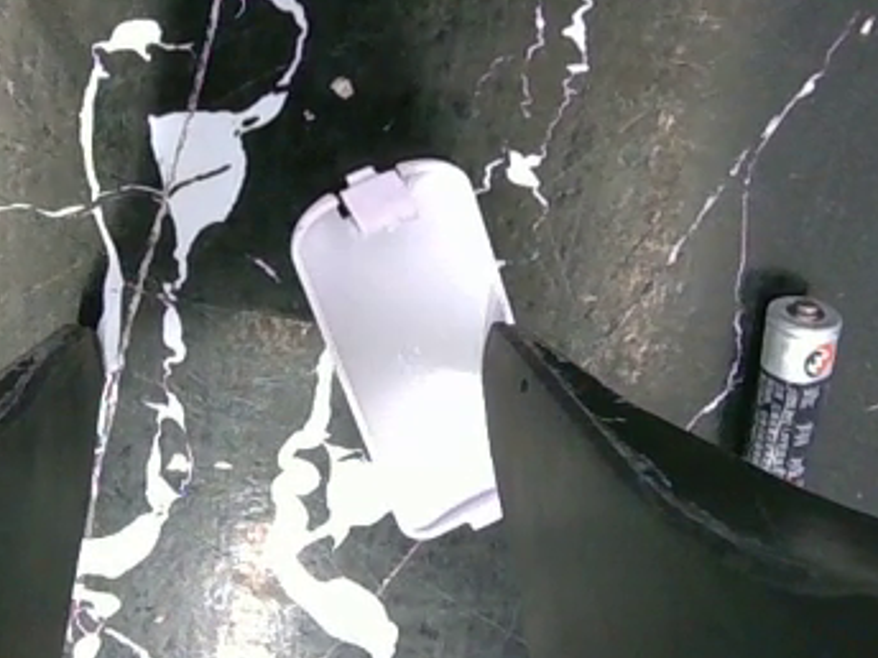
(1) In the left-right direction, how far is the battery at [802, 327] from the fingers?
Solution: Approximately 0.073 m right.
